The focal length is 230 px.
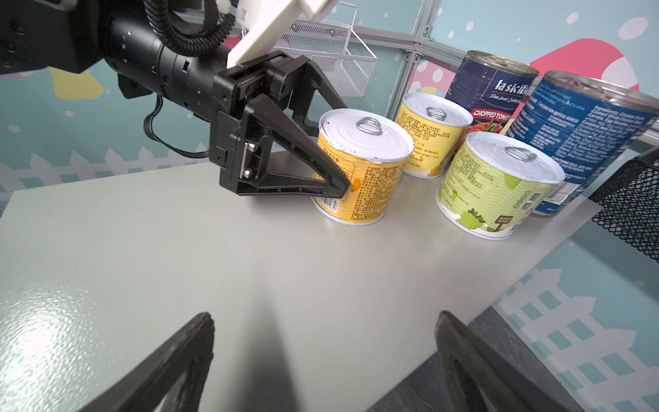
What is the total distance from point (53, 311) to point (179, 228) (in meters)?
0.067

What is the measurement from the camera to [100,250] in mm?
141

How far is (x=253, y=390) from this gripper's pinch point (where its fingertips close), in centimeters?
4.8

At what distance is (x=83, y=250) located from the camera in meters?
0.140

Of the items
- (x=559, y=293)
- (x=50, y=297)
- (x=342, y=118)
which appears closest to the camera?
(x=50, y=297)

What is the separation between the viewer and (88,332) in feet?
0.368

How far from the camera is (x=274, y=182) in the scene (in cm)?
16.9

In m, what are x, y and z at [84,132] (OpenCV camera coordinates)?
(-0.495, -0.124, 0.475)

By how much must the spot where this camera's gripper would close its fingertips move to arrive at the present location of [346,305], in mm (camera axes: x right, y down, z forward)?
(15, 12, 48)

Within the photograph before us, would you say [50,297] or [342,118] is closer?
[50,297]

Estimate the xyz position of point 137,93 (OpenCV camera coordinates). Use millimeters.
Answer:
(-157, -82, 194)

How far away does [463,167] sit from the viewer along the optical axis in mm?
202

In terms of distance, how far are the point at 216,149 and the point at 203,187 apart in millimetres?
54

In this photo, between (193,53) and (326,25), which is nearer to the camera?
(193,53)

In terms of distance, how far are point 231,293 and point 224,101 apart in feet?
0.355

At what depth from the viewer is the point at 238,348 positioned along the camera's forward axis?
0.117m

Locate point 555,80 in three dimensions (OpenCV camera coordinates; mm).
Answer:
(200, -94, 199)

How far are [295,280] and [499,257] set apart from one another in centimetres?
17.1

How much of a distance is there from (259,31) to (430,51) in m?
0.649

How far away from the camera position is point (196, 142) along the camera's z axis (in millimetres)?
583

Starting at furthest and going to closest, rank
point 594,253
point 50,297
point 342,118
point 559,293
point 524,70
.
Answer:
point 559,293
point 594,253
point 524,70
point 342,118
point 50,297

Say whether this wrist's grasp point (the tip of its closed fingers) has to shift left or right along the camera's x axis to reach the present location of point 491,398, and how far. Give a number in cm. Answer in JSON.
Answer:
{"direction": "right", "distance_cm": 4.6}

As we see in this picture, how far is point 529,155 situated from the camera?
201 mm

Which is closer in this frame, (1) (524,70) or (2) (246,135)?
(2) (246,135)

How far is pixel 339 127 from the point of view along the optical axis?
0.597ft

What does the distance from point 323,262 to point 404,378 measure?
0.075 metres

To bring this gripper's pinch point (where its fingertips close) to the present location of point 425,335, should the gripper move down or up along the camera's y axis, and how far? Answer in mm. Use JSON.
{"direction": "down", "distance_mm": 27}
